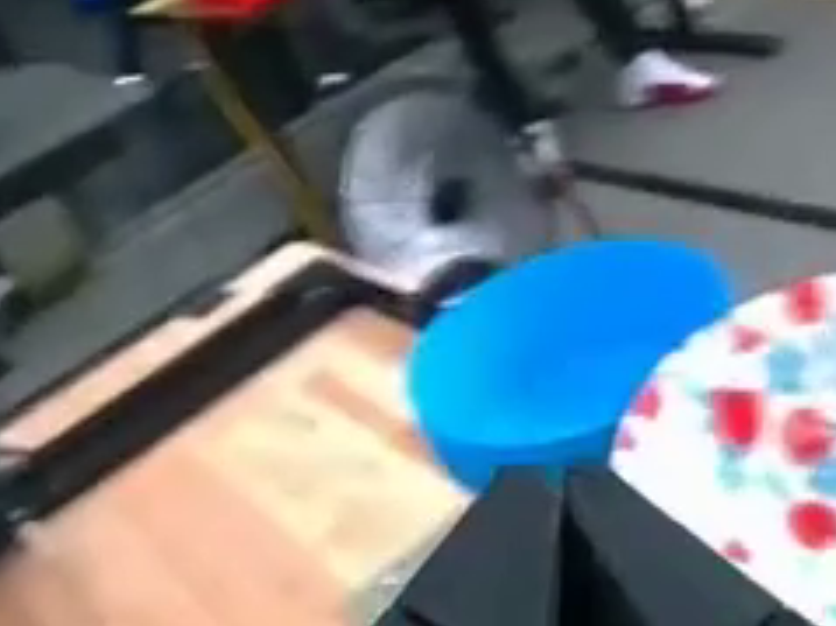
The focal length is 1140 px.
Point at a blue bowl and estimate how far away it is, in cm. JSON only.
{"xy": [540, 358], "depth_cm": 45.4}
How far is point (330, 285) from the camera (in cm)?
100.0
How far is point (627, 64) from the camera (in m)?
3.41
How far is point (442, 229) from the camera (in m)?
2.65
